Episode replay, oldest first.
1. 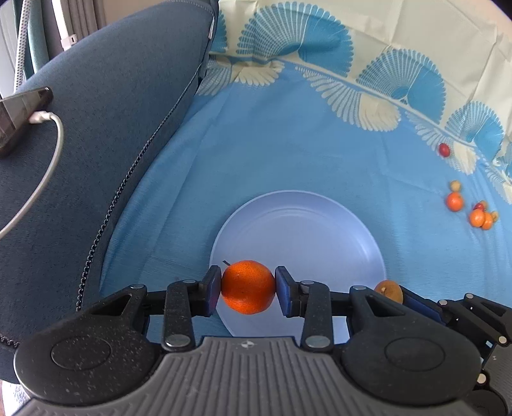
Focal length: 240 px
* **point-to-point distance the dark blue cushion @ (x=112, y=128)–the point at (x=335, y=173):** 30 cm
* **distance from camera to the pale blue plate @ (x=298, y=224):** 27 cm
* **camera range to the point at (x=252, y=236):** 26 cm
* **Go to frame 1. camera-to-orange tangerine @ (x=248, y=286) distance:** 13 cm
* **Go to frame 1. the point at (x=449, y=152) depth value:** 39 cm
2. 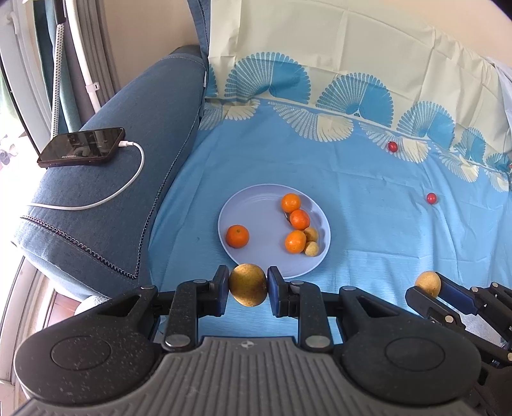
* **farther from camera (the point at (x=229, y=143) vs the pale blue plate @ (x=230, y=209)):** the point at (x=229, y=143)
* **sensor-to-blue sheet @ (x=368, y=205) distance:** 47 cm
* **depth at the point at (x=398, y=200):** 49 cm
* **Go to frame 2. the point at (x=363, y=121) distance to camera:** 66 cm
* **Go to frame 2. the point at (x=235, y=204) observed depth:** 43 cm
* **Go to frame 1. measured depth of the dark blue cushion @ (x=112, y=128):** 20 cm
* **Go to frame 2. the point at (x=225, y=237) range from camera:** 38 cm
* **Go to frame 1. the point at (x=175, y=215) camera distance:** 27 cm
